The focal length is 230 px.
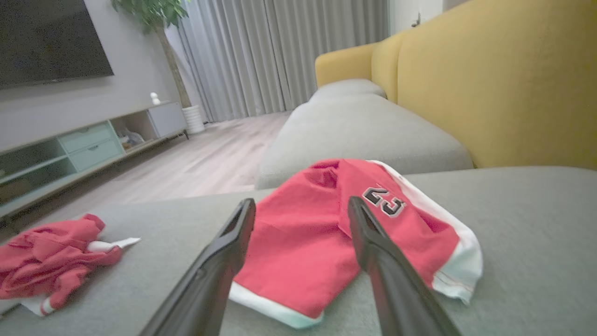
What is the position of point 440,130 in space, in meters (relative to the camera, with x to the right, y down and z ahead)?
(0.393, -0.156, 0.635)

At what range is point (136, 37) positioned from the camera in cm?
265.3

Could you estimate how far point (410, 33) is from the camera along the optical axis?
3.841ft

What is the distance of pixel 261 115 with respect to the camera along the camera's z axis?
362.8 centimetres

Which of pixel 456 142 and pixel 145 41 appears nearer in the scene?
pixel 456 142

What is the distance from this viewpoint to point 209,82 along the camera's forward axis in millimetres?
3624

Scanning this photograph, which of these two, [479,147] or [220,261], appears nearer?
[220,261]

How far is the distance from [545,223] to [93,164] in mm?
2501

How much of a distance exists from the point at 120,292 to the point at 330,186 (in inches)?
10.46

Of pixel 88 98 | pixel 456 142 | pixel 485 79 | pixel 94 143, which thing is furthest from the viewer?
pixel 88 98

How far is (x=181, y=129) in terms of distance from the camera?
280.9 centimetres

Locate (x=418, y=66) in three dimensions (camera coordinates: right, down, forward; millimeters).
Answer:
(515, -523, 980)

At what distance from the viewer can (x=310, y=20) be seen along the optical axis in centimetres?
306.3

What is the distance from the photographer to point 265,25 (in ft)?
10.37

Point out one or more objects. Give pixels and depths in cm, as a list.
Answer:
- TV cabinet [79,144]: 171.9 cm

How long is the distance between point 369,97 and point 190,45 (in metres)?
3.40

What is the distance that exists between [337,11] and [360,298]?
3.70m

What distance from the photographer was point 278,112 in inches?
144.76
